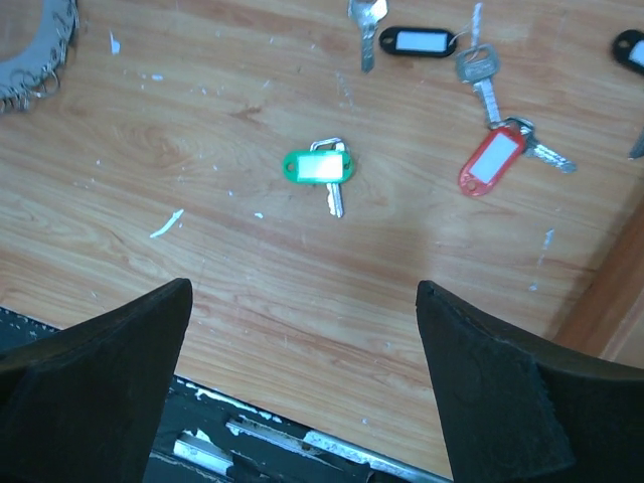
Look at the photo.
> For the red-tagged key near (504, 145) to have a larger x coordinate than the green-tagged key near (320, 166), which way must the x-axis increase across the image: left or right?
(A) left
(B) right
(B) right
> Which edge should a side-to-side scan start from, right or left, if the green-tagged key near (320, 166) is meant to come ahead of the red-tagged key near (504, 145)?
(A) left
(B) right
(A) left
